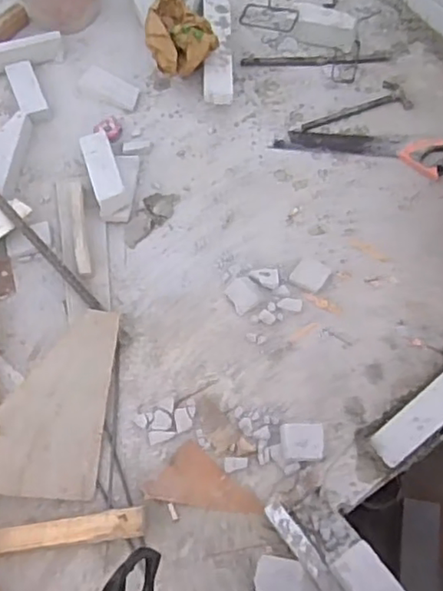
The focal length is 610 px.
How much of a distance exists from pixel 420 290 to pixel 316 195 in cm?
35.0

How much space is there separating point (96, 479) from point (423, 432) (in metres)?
0.68

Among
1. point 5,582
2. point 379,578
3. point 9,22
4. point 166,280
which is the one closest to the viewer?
point 379,578

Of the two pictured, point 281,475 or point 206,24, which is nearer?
point 281,475

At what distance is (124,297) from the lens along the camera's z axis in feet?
4.79

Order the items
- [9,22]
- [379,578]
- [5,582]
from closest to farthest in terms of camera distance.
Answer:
[379,578] → [5,582] → [9,22]

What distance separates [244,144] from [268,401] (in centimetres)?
68.1

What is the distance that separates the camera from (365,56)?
5.508 feet

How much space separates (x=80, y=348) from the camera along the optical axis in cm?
134.7

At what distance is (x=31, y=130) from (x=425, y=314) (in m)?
1.11

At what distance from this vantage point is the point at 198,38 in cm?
154.5

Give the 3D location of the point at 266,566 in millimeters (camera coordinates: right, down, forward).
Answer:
(85, 515, 1167)

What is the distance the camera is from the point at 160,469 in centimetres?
128.9

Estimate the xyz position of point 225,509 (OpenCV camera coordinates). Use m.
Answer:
(0.008, 0.438, 1.253)

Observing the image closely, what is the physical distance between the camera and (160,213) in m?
1.54

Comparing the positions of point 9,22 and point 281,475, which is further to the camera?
point 9,22

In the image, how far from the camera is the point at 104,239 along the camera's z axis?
150.5cm

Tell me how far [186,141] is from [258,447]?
2.673 feet

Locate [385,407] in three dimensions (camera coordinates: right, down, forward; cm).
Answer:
(35.6, 24.4, 132.2)

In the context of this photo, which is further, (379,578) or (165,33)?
(165,33)

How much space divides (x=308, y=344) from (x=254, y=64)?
2.719 ft

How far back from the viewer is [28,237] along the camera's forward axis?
4.860 ft

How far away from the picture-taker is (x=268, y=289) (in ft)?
4.69
